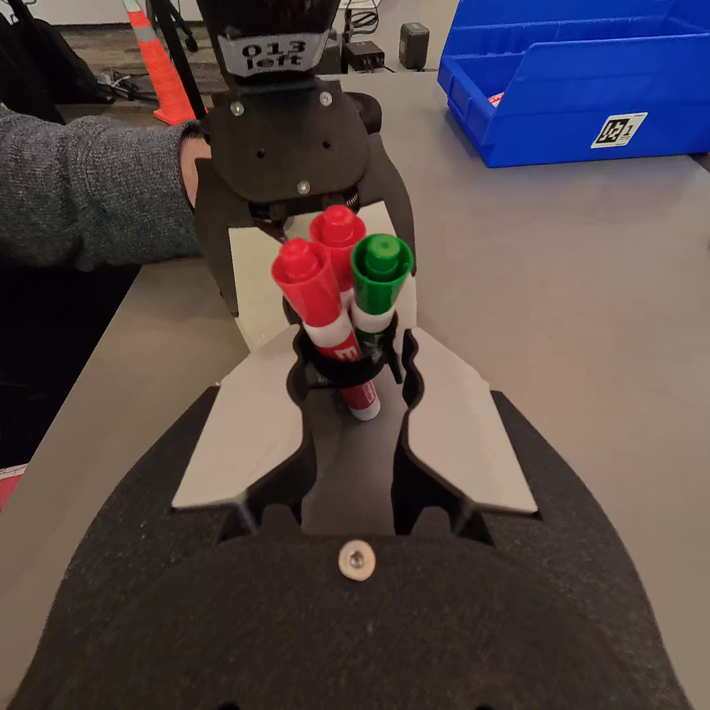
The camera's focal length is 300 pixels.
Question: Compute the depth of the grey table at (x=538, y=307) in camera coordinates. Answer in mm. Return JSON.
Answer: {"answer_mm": 229}

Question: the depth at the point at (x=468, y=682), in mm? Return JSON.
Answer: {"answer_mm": 38}

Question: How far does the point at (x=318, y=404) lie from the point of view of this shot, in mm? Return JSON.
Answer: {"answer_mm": 190}

